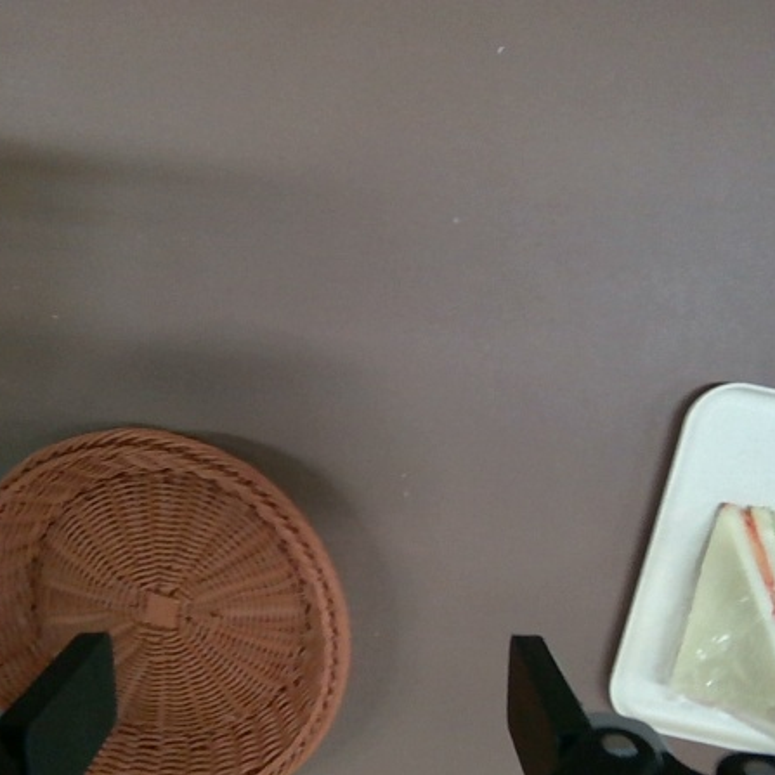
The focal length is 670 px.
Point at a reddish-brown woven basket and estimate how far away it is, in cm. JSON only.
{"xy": [141, 536], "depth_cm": 50.4}
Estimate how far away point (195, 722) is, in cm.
52.9
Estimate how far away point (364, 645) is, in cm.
52.0
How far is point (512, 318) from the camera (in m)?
0.47
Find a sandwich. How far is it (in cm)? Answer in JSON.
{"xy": [753, 659], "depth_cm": 42.9}
